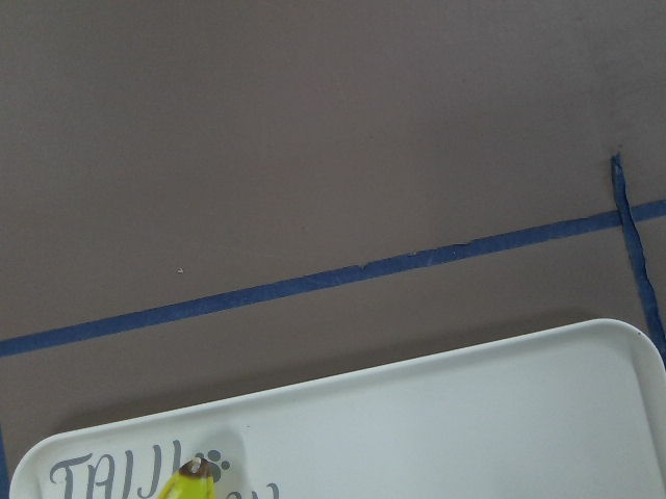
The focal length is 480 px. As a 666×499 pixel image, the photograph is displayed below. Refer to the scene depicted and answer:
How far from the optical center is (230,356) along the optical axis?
291 mm

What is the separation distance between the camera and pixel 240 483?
282 mm

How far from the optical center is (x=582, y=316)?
0.960ft

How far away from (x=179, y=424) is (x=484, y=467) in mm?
181

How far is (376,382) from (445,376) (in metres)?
0.042

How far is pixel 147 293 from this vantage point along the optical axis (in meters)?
0.294

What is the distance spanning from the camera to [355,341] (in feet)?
0.956

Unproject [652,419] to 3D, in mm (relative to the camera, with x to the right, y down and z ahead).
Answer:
(188, 98, 283)

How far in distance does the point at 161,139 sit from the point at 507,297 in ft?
0.769

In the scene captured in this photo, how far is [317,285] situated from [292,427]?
0.279 ft

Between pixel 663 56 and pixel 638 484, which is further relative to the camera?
pixel 663 56

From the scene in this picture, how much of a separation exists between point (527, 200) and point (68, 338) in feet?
0.959

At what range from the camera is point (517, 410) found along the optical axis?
286 millimetres

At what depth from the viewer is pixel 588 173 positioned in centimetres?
30.0

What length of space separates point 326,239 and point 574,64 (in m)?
0.193

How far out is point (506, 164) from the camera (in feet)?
0.987

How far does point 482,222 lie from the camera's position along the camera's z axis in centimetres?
29.8

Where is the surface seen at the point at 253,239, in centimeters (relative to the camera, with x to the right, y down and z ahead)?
(-4.9, -0.8, 29.7)

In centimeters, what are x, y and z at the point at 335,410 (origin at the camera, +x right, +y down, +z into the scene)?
(0.1, 9.3, 28.6)
